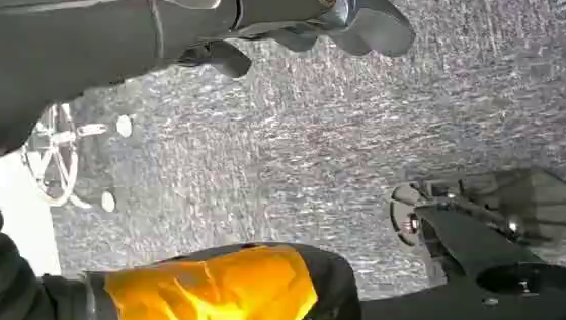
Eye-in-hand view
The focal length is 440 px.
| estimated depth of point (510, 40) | 40.5 cm |
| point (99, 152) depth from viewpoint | 80.9 cm |
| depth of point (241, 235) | 63.0 cm |
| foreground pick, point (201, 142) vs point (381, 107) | point (381, 107) |
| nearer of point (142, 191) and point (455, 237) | point (455, 237) |
